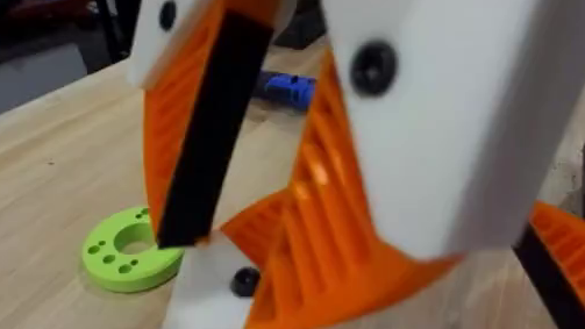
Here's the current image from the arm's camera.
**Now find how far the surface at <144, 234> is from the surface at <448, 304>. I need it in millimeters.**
272 millimeters

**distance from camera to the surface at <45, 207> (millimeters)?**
432 millimeters

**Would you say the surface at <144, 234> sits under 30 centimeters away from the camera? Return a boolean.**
False

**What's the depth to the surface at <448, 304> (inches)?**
13.3 inches

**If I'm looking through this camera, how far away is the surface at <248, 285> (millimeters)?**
142 millimeters

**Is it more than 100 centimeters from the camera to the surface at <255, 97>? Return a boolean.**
False

